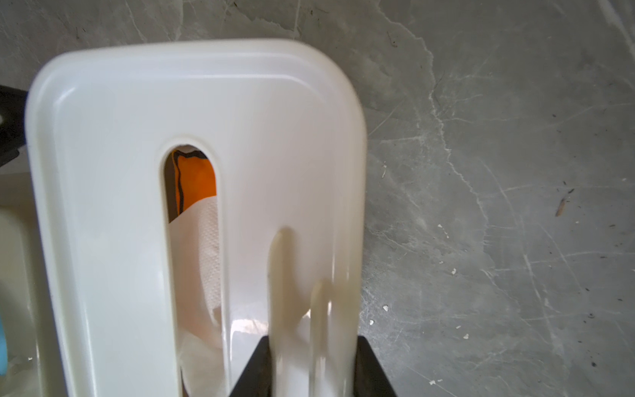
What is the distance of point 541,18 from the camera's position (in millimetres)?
168

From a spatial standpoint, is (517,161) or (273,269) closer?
(273,269)

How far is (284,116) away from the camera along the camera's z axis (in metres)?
0.085

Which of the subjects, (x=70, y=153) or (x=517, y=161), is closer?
(x=70, y=153)

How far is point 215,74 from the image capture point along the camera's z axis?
3.45 inches

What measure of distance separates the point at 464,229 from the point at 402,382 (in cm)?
13.6

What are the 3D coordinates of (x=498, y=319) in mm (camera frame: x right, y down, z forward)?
(139, 87, 202)

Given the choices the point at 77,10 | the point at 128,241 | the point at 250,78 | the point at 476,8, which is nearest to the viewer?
the point at 250,78

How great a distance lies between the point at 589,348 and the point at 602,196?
10.6 cm

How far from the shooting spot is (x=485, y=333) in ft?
0.674

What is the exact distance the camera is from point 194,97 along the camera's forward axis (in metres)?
0.091

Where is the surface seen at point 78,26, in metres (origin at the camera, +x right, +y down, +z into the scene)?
(-0.214, -0.143, 0.222)

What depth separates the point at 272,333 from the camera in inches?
3.50

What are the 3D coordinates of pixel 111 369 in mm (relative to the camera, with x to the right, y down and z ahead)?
(-99, 76, 117)

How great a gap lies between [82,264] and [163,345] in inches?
1.94

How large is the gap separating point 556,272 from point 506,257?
0.034m

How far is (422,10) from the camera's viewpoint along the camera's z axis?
0.178m

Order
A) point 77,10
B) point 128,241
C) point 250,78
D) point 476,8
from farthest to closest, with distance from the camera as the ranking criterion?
point 77,10 > point 476,8 > point 128,241 > point 250,78

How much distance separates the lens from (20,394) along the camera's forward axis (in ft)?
0.533

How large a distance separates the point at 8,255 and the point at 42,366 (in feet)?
0.247

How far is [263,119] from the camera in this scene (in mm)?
87

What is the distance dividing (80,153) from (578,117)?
27.6 centimetres

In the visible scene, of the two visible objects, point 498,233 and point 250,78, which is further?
point 498,233
